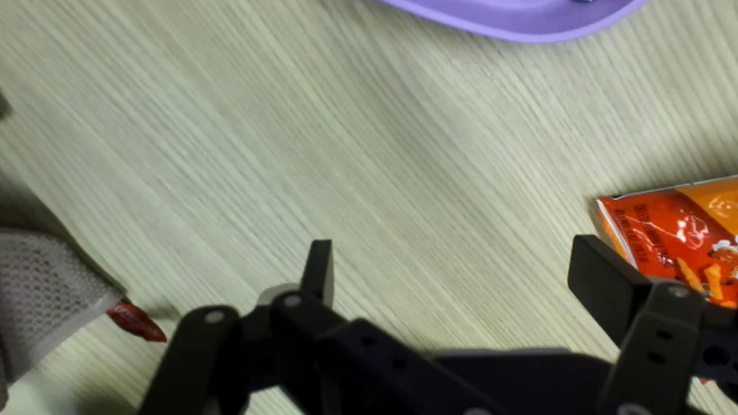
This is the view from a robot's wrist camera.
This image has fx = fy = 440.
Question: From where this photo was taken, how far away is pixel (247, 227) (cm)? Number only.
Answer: 24.0

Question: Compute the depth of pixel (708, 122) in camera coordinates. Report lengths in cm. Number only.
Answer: 22.0

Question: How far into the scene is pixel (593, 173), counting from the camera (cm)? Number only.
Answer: 22.9

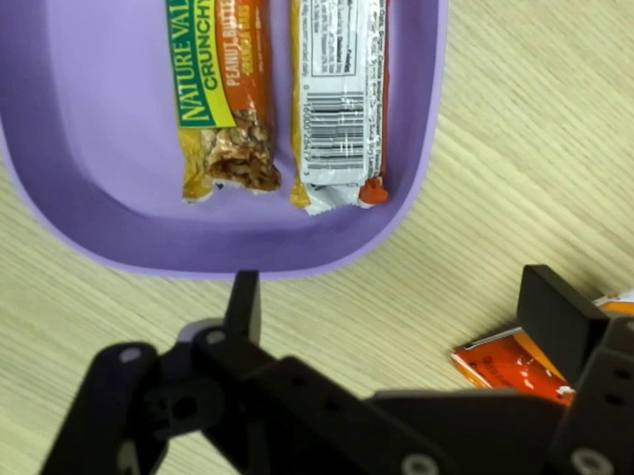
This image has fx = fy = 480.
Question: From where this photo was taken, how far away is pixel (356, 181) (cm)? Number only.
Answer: 20.9

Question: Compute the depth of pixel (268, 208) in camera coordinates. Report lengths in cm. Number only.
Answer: 23.9

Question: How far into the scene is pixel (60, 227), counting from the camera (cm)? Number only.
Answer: 21.0

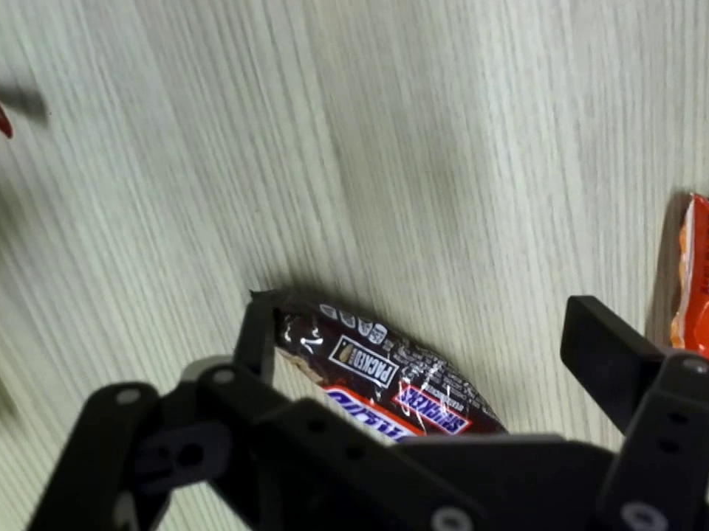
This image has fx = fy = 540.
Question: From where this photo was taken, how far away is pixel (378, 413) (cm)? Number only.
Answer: 21.9

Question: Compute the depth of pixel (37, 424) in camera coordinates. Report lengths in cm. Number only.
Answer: 24.3

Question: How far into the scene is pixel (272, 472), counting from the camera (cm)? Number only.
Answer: 9.3

